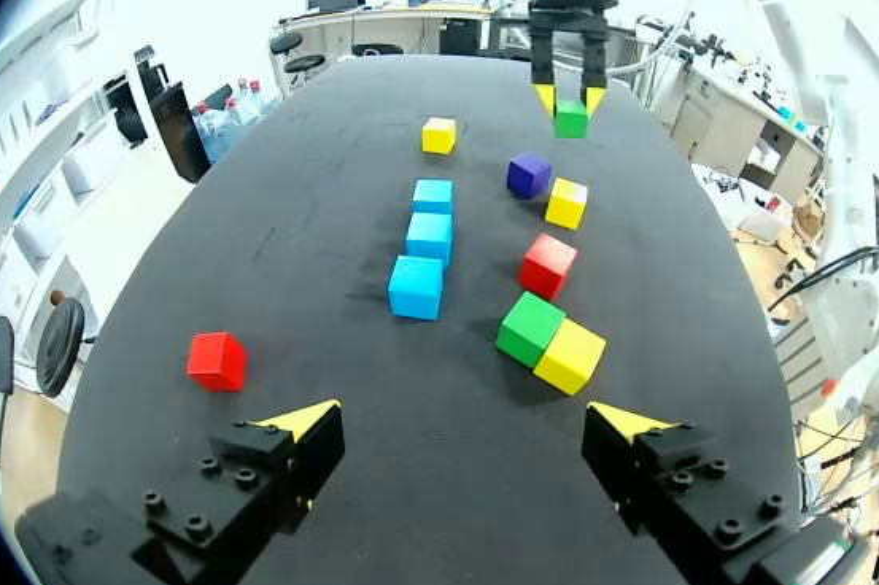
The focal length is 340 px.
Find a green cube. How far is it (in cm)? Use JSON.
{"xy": [530, 326], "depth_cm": 19.4}
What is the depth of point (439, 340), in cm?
21.8
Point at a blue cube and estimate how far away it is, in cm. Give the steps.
Position in the image: (417, 278)
Endpoints: (411, 316), (419, 258)
Apparent size = √((419 − 411)² + (316 − 258)²) = 59 px
True size ≈ 3.9 cm
Depth = focal length × true size ÷ apparent size = 340 × 3.9 ÷ 59 = 22.5 cm
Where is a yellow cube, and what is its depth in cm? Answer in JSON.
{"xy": [571, 356], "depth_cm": 18.3}
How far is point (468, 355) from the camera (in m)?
0.213
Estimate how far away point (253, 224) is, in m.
0.280
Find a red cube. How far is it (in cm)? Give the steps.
Position in the image: (550, 258)
Endpoints: (524, 256), (567, 277)
Apparent size = √((567 − 524)² + (277 − 256)²) = 48 px
True size ≈ 3.3 cm
Depth = focal length × true size ÷ apparent size = 340 × 3.3 ÷ 48 = 23.4 cm
